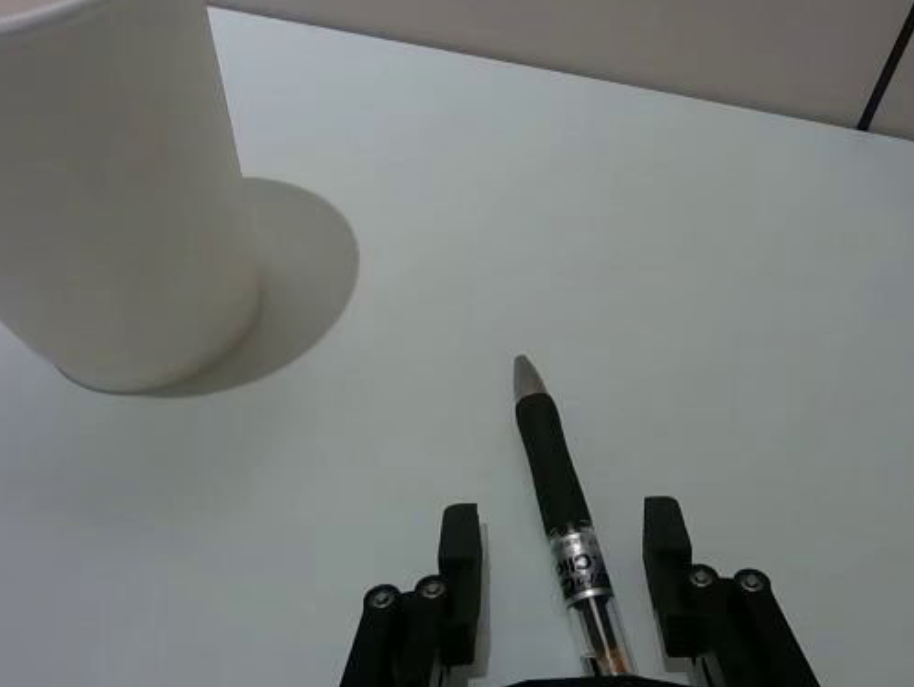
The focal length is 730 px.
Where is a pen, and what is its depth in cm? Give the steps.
Location: (580, 568)
Endpoints: (543, 523), (587, 511)
Size in the image = √((587 - 543)² + (523 - 511)²) = 46 px
True size ≈ 1.2 cm
Depth = focal length × true size / size in the image = 730 × 1.2 / 46 = 19.0 cm
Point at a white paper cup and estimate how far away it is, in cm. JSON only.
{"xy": [107, 237], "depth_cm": 17.4}
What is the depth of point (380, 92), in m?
0.32
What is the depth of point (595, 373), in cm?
24.8
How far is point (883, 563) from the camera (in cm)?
21.9
